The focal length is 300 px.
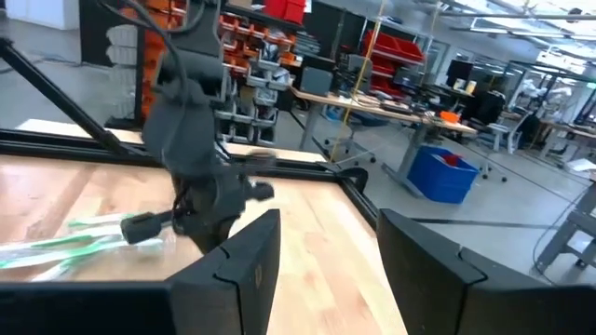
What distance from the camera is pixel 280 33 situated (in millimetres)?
2100

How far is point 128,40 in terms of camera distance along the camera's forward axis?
2.228 metres

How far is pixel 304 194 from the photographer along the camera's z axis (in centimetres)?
68.8

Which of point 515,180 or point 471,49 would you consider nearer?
point 515,180

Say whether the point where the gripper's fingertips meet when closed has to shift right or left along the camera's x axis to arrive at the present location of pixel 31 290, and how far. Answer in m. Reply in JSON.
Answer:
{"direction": "left", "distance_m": 0.042}

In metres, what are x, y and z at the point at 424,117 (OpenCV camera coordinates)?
(1.102, -0.453, 2.648)

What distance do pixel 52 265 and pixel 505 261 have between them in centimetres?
273.8

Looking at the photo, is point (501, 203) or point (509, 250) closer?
point (509, 250)

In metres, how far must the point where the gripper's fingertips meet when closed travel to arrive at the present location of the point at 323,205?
0.562

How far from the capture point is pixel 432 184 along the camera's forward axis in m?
2.959

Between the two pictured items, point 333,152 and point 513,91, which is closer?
point 333,152

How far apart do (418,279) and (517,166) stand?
19.176 feet

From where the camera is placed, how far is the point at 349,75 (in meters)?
2.764

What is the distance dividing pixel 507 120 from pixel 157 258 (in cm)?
528.3

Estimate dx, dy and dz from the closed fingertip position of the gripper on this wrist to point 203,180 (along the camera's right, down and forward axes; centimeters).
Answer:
(-10.6, -0.6, 19.0)

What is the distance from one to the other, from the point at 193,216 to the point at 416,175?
312.2cm

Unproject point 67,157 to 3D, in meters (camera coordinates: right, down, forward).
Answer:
(-0.445, -0.021, 0.570)

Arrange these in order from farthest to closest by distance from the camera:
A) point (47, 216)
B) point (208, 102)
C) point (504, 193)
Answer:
point (504, 193)
point (47, 216)
point (208, 102)

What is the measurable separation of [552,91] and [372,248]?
19.538ft

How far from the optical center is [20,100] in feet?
8.378

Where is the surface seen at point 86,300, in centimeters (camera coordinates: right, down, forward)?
(-2.5, 1.5, 3.5)

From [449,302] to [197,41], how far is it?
35.7 cm

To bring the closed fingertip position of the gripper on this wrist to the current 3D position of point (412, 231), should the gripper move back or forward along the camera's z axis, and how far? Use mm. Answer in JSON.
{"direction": "back", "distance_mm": 26}

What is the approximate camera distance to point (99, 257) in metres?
0.390

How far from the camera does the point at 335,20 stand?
4775 millimetres

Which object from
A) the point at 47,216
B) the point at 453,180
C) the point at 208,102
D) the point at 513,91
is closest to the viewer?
the point at 208,102

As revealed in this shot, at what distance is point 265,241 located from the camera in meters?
0.078
